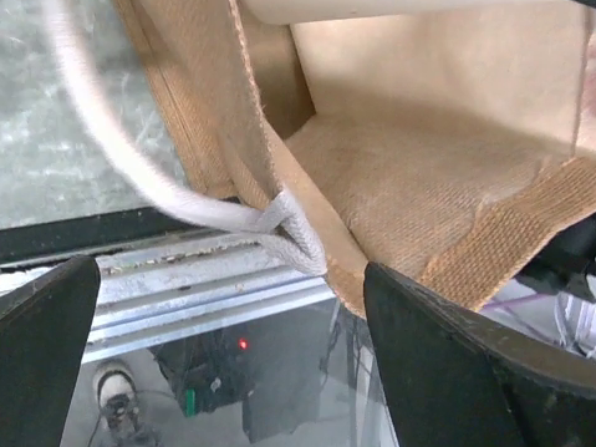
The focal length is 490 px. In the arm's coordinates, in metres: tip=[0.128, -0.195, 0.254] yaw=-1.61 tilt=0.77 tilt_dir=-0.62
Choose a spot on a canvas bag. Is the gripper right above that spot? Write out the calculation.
Canvas bag: pixel (427, 142)
Where the gripper would land: (85, 165)
Error right in the picture ≈ 0.174 m
Error up in the picture ≈ 0.023 m
Picture right, in the arm's axes = (cos(yaw), sin(yaw)) = (cos(-1.61), sin(-1.61)) = (-0.039, -0.999)
Picture up, in the arm's axes = (-sin(yaw), cos(yaw)) = (0.999, -0.039)
Move = error right × picture right + error up × picture up = 0.174 × (-0.039, -0.999) + 0.023 × (0.999, -0.039) = (0.016, -0.175) m
Target = tip + move = (0.128, -0.195) + (0.016, -0.175) = (0.144, -0.370) m
Distance to move = √(0.016² + (-0.175)²) = 0.176 m
Lined up (within 0.02 m)? 0.176 ≥ 0.02, so no
